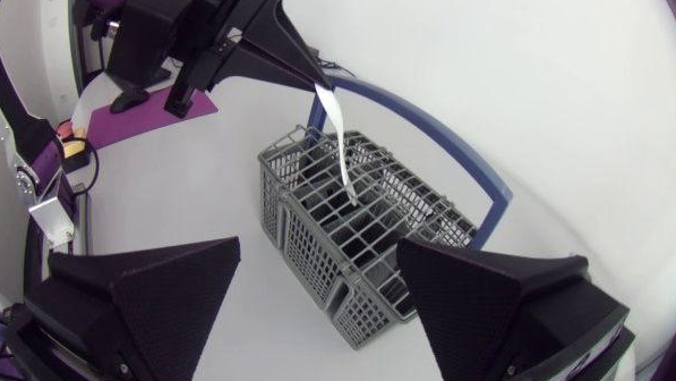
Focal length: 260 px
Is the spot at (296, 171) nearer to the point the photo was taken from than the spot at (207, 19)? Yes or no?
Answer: No
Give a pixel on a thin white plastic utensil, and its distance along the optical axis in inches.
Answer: (331, 110), 7 inches
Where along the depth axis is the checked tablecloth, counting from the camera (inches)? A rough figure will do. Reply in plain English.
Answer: I can't find the checked tablecloth in this picture.
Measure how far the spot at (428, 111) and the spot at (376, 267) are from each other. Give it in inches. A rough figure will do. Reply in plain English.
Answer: Measured point to point, the spot at (428, 111) and the spot at (376, 267) are 27 inches apart.
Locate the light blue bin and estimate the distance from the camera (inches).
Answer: I can't answer that: there isn't a light blue bin in the photo.
